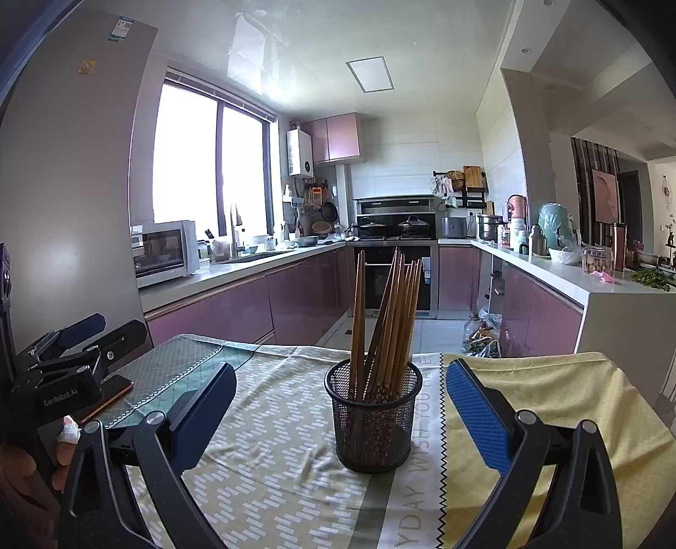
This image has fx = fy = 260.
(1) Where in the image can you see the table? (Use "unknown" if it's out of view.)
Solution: (549,406)
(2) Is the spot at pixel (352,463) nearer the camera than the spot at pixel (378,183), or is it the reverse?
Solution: the spot at pixel (352,463)
